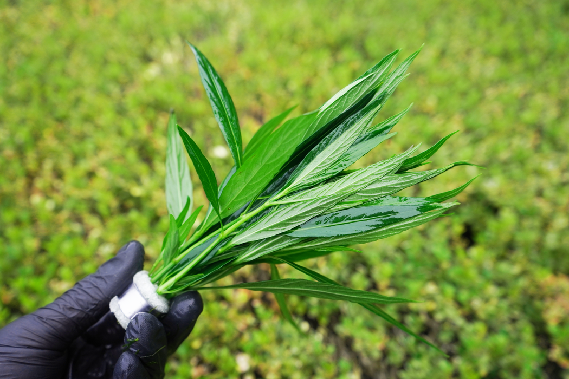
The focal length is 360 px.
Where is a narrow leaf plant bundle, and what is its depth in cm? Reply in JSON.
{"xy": [293, 193], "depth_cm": 20.7}
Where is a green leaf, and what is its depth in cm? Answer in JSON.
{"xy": [316, 291], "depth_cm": 20.3}
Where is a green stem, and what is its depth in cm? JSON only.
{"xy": [205, 252], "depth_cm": 21.4}
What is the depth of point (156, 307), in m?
0.230
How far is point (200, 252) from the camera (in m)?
0.225
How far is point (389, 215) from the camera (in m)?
0.189
